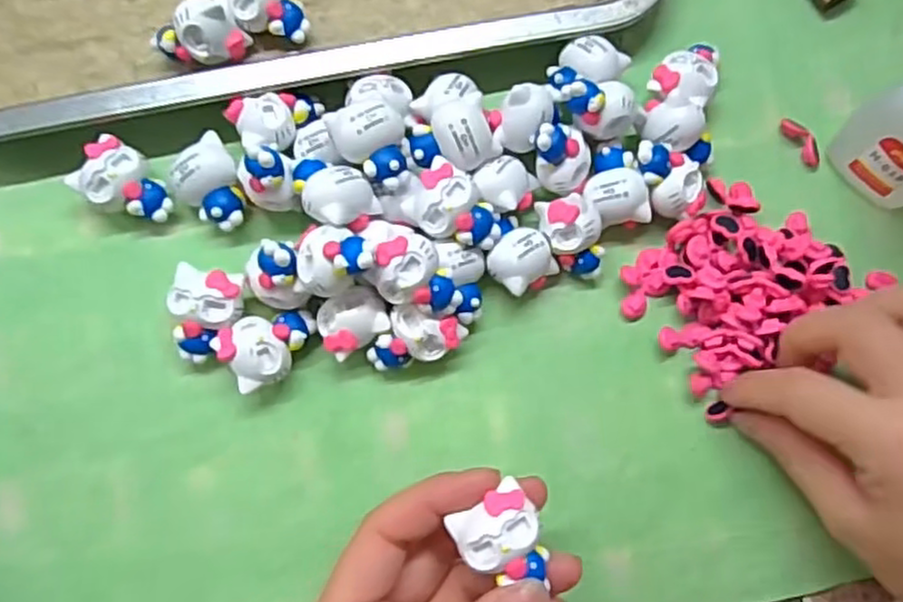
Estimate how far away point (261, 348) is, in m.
0.253
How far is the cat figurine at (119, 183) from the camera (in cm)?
26.9
